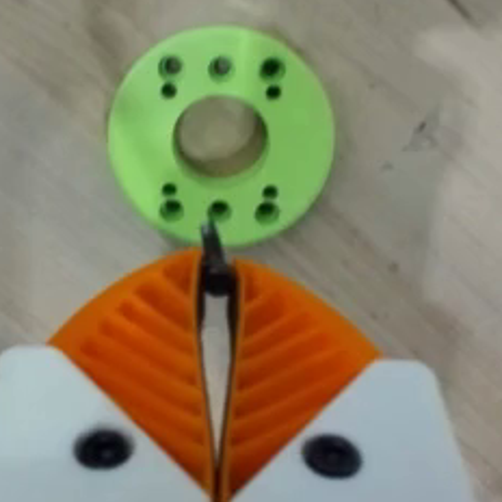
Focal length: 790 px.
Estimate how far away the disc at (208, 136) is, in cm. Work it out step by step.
Physical span ≈ 8.8 cm
Edges: (109, 136), (334, 136)
Span in the image = 334 − 109 = 225 px
Distance = focal length × physical span ÷ span in the image = 790 × 8.8 ÷ 225 = 30.9 cm
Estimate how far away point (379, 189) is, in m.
0.331
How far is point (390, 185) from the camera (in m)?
0.330
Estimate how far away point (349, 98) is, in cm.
31.8
